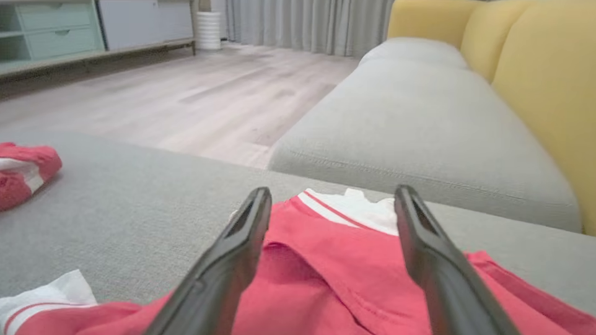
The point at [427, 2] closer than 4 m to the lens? Yes
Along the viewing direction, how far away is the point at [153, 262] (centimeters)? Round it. 26 cm
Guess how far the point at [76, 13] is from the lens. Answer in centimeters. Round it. 191 cm
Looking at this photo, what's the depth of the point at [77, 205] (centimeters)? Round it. 32 cm
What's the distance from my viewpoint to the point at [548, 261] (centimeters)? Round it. 28 cm
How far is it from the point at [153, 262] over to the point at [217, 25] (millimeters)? 3293 mm
